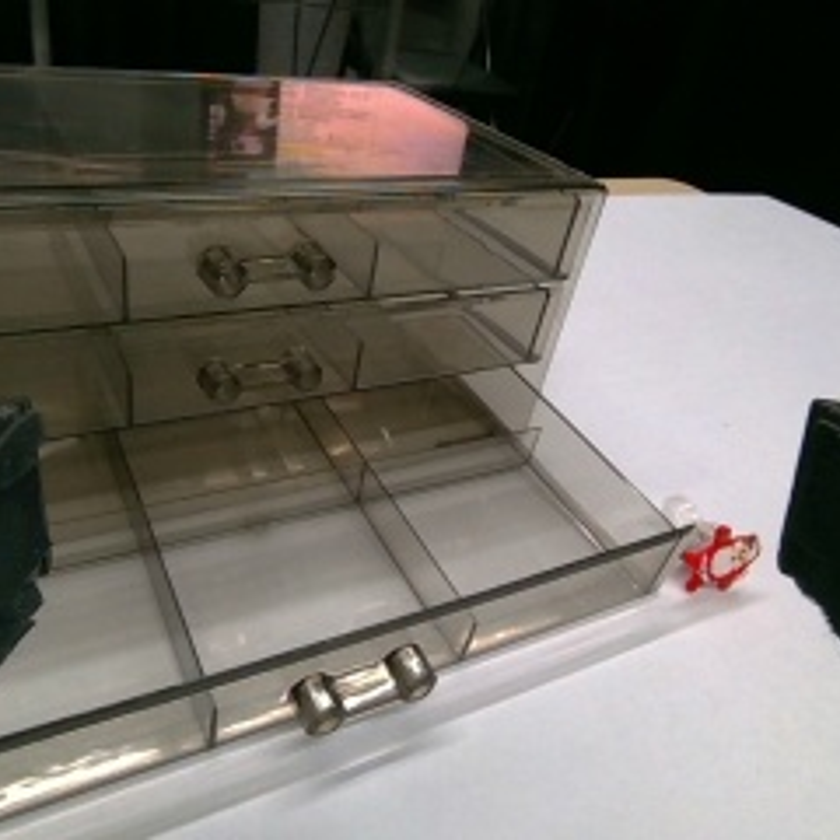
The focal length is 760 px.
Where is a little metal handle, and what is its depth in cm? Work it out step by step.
Pixel: (334, 698)
Edges: (299, 711), (428, 667)
Size in the image = √((428 - 299)² + (711 - 667)²) = 136 px
Real size ≈ 3.3 cm
Depth = focal length · real size / size in the image = 760 · 3.3 / 136 = 18.4 cm
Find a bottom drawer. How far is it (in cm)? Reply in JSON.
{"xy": [316, 547], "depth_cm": 23.9}
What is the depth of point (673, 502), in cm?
26.8
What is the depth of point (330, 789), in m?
0.18
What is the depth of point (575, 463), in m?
0.27
